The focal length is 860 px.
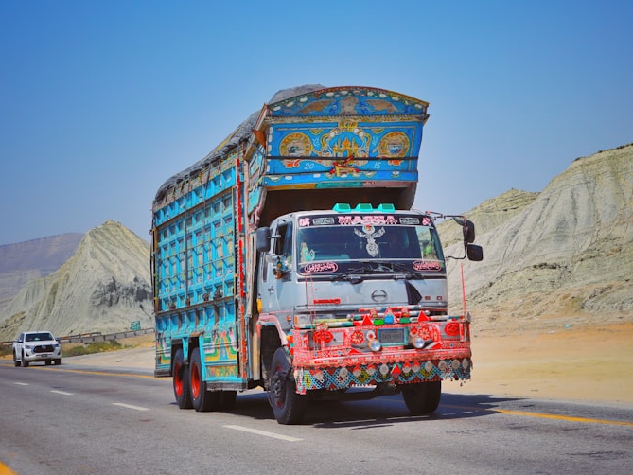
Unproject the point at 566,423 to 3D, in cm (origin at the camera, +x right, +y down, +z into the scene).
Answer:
(307, 228, 1051)

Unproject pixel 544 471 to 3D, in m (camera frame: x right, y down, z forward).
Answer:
(1.93, 1.98, 7.24)

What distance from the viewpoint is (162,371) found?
1738 cm

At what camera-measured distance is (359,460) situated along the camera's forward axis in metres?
8.45

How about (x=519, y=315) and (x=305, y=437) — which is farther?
(x=519, y=315)

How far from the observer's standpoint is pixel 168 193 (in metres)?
17.4

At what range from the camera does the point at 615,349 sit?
27265 millimetres

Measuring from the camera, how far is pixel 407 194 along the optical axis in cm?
1339

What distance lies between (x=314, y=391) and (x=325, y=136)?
3666mm

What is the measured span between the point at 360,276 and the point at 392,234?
881mm

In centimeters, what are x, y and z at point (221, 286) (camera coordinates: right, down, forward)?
(-152, 78, 1386)

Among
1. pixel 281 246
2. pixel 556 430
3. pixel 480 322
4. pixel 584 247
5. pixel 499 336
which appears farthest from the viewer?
pixel 584 247

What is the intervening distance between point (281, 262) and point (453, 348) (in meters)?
2.61

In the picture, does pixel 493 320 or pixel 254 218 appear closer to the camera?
pixel 254 218

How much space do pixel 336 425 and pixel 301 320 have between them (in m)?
1.65

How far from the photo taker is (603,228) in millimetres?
70191

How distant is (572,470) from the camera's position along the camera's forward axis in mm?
7222

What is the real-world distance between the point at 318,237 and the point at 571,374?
456 inches

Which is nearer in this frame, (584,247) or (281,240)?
(281,240)

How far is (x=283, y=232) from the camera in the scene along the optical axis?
12101 mm

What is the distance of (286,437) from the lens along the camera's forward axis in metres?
10.6

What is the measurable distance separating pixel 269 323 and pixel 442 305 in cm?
243

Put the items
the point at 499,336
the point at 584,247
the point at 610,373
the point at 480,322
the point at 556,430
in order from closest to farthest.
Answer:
the point at 556,430, the point at 610,373, the point at 499,336, the point at 480,322, the point at 584,247
